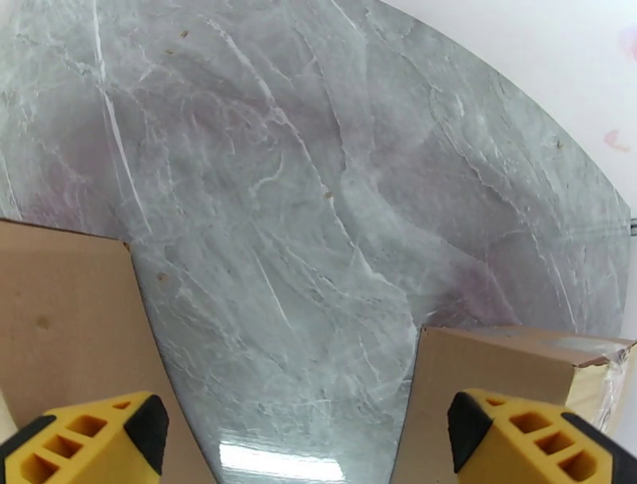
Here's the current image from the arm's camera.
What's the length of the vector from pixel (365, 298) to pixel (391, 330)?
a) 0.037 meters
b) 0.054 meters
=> a)
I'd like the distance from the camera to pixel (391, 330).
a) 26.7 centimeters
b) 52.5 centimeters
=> a)
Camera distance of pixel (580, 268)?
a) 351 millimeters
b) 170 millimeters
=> a)
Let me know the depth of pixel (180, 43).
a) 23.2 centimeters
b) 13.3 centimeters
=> a)
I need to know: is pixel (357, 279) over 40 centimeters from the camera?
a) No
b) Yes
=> a)
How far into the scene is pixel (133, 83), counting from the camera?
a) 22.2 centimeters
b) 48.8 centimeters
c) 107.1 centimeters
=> a)
